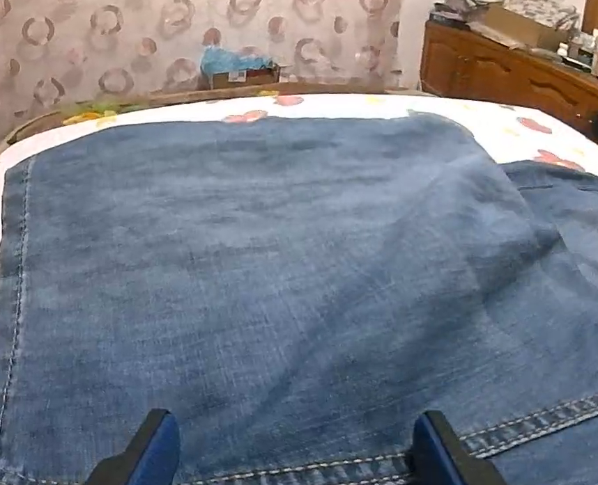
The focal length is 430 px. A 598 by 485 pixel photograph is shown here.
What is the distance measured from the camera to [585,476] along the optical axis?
0.093m

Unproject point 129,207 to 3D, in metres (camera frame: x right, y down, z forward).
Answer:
(-0.076, -0.018, 0.184)

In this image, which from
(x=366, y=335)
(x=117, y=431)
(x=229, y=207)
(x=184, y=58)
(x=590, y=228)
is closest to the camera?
(x=117, y=431)

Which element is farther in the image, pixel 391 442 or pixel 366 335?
pixel 366 335

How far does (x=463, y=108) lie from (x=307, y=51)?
66.37 inches

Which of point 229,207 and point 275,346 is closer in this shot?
point 275,346

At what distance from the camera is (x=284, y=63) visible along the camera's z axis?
196.5 centimetres

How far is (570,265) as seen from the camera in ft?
0.587

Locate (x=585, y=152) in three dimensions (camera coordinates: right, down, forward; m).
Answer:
(0.330, -0.120, 0.417)

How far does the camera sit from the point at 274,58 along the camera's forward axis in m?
1.940

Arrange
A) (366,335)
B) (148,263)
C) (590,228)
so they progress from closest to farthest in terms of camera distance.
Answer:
(366,335) → (148,263) → (590,228)

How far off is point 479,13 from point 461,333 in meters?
2.149

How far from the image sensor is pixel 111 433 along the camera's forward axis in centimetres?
10.9

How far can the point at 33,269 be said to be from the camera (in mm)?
160

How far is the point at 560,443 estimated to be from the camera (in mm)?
106

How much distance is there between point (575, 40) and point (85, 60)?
2.165 m

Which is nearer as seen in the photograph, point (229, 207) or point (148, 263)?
point (148, 263)

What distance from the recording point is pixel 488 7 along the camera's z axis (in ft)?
5.575

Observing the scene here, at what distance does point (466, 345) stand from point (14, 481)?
0.151 m

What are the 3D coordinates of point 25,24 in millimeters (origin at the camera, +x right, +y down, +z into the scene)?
(-1196, -1045, 1472)

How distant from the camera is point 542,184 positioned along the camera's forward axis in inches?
11.24

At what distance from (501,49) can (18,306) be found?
77.19 inches

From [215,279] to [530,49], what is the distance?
6.167ft
